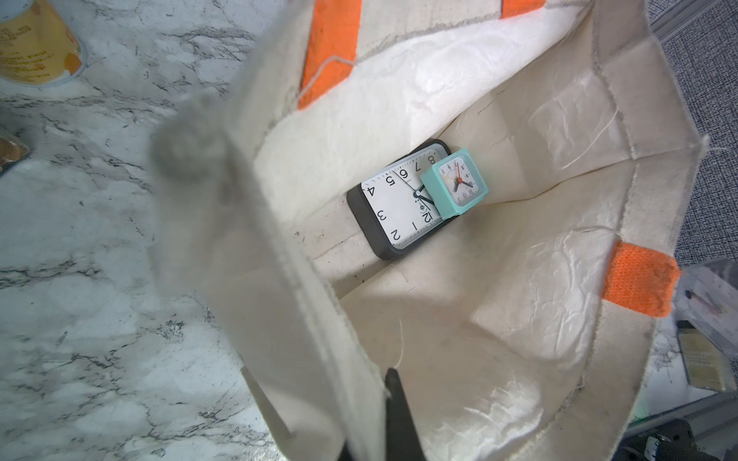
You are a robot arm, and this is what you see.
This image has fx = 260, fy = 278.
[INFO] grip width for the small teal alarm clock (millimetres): 67
